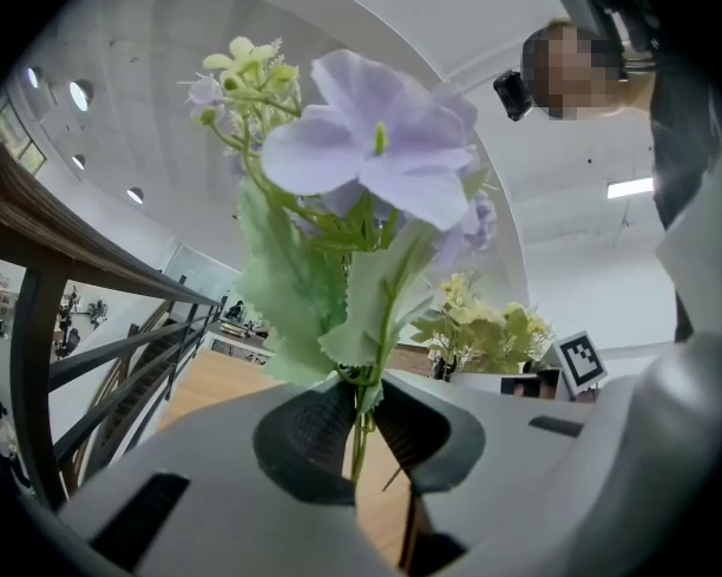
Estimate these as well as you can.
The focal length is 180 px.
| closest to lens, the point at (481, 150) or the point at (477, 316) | The point at (477, 316). |
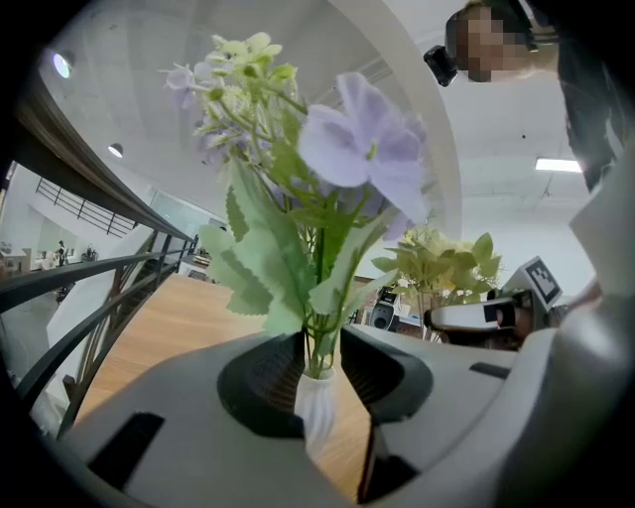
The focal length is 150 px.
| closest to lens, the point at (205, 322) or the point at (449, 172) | The point at (205, 322). |
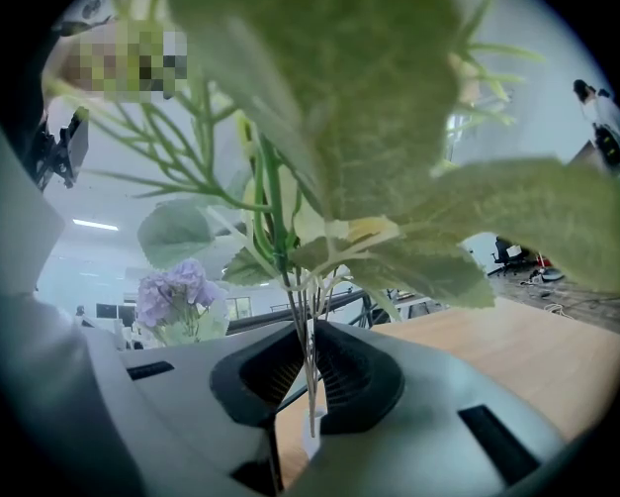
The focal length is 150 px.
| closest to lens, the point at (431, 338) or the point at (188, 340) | The point at (188, 340). |
